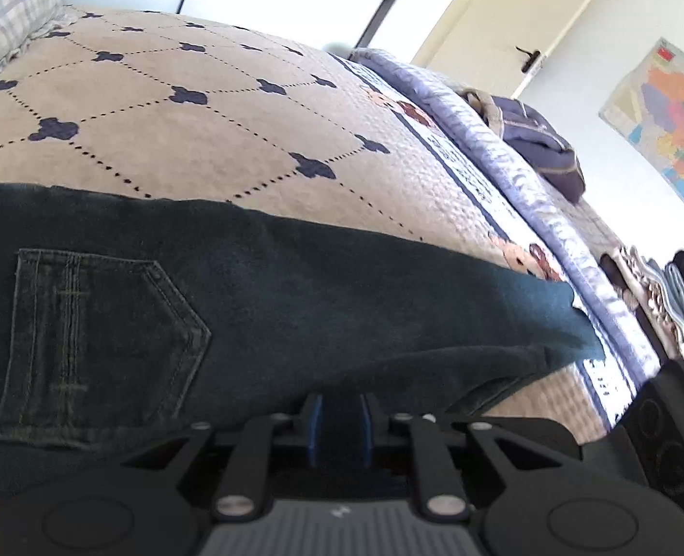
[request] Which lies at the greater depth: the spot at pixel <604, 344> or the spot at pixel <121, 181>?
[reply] the spot at pixel <604, 344>
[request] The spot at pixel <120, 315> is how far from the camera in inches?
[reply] roughly 6.2 in
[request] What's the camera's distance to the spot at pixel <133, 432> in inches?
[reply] roughly 5.1 in
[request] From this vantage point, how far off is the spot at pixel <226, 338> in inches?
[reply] roughly 7.2 in
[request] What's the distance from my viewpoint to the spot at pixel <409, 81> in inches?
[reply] roughly 40.7 in
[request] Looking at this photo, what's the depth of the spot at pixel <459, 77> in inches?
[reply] roughly 81.7 in
